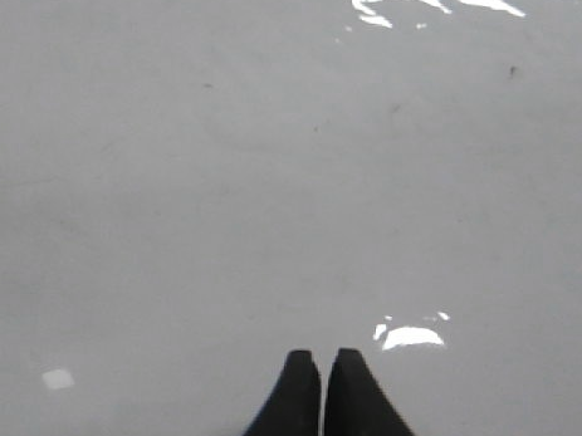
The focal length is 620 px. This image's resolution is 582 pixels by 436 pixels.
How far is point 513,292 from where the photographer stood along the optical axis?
6.13 inches

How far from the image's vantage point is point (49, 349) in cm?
16.5

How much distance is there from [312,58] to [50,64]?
71mm

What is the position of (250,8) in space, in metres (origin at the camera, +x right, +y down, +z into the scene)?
(-0.011, -0.057, 0.169)

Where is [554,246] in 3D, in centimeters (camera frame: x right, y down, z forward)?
(6.7, 0.7, 15.6)

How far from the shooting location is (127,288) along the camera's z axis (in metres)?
0.17

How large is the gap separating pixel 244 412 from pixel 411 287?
0.05 m

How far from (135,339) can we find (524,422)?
101 millimetres

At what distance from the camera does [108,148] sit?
169 mm

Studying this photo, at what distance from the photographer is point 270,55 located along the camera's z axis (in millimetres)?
167

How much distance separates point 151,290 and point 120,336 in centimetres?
1.4

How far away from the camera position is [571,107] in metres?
0.16

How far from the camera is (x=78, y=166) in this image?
0.554 feet

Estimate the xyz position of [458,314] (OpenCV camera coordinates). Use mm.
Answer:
(43, 25, 157)

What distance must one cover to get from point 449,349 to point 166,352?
0.07 m

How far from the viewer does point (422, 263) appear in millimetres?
159

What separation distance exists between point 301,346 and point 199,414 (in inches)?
1.23

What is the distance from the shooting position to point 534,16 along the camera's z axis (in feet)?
0.53
